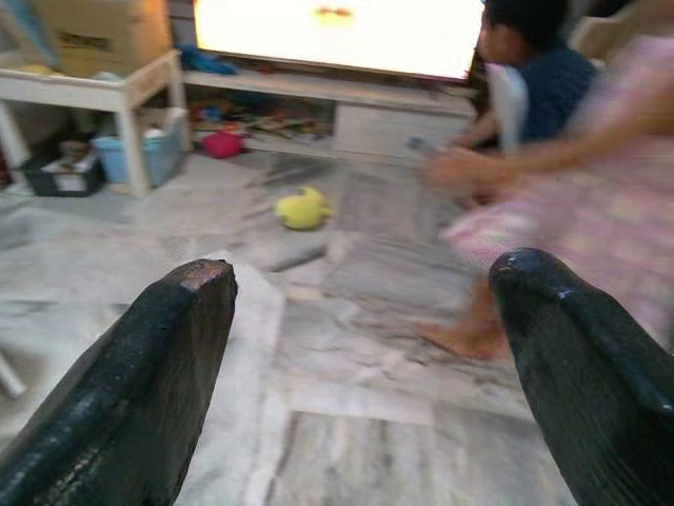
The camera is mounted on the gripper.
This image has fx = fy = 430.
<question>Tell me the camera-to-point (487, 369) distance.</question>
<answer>105.5cm</answer>
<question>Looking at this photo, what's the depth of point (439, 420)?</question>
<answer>93.7cm</answer>
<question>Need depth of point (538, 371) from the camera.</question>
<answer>8.3cm</answer>
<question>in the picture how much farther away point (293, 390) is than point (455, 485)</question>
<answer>12.6cm</answer>
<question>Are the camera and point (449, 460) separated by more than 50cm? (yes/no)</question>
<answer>Yes</answer>
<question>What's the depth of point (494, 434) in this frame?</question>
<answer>92.2cm</answer>
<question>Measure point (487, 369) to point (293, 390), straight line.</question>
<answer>48.1cm</answer>
